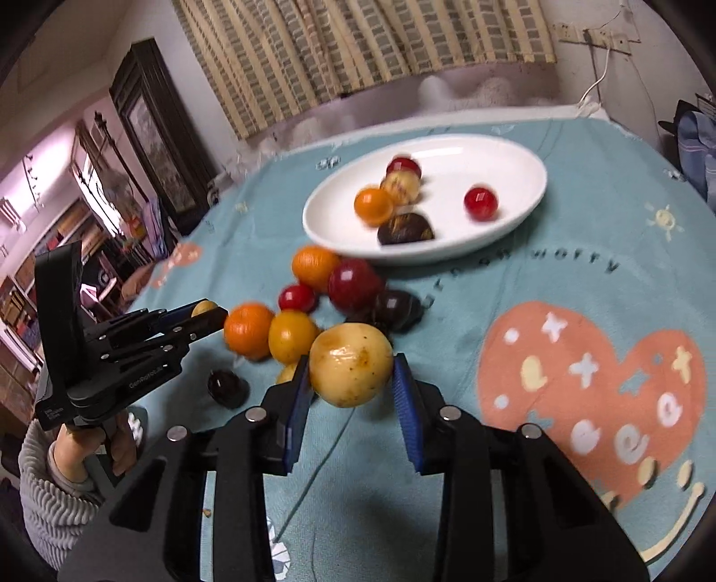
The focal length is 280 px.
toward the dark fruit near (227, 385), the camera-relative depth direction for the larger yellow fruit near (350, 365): farther
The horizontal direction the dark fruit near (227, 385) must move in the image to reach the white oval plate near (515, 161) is right.
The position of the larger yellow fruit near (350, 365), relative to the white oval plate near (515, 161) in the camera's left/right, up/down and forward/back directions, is 177 mm left, 171 mm down and 135 mm back.
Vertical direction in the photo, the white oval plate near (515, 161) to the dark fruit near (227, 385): down.
